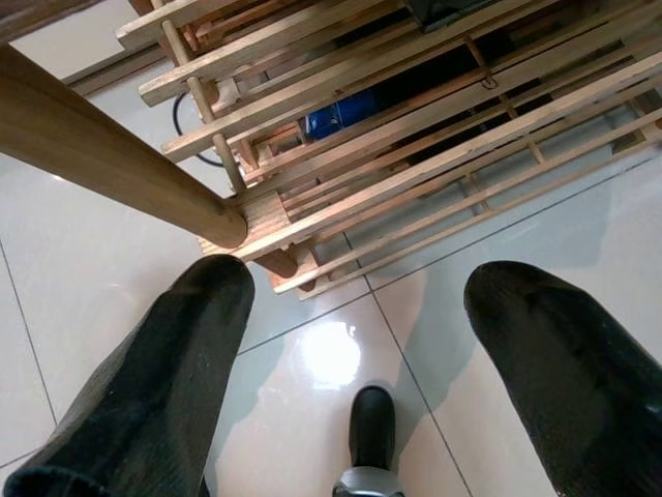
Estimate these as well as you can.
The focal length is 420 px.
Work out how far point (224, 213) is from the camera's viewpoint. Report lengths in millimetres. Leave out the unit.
209
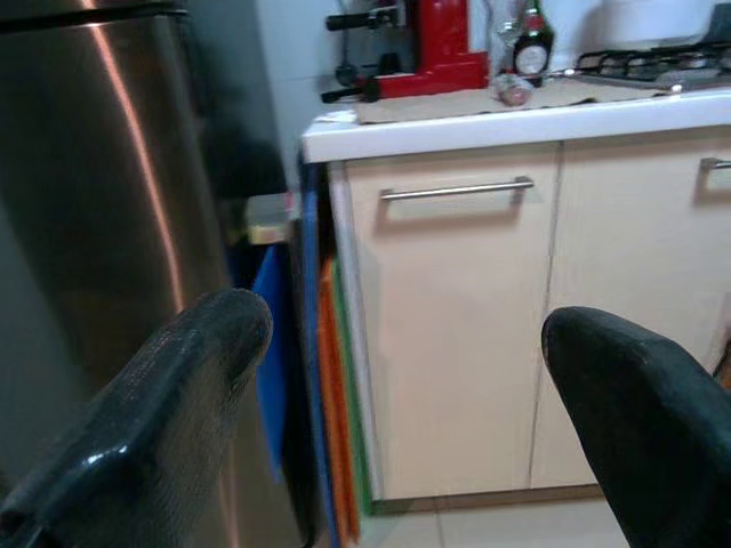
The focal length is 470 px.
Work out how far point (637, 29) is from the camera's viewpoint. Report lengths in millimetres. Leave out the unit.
860
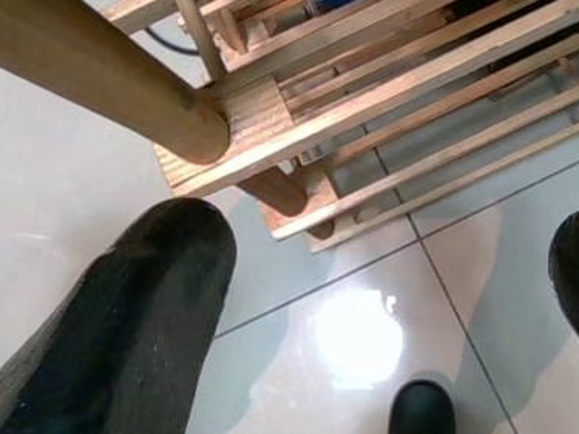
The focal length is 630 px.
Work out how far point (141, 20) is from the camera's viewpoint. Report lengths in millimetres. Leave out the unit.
254
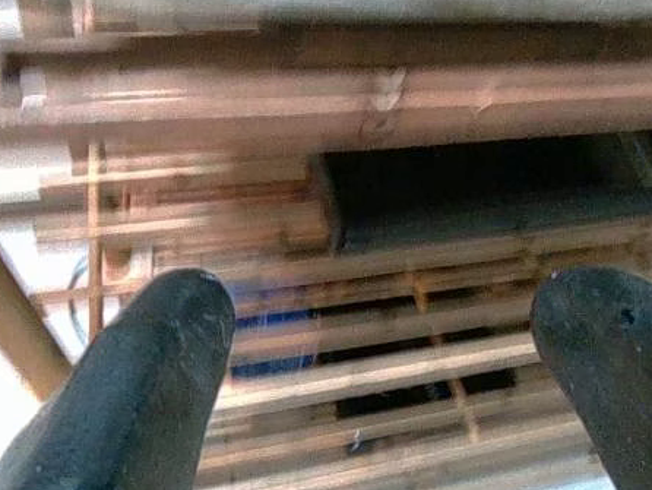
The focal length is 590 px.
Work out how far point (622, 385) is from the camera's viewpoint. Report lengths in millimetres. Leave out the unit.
77
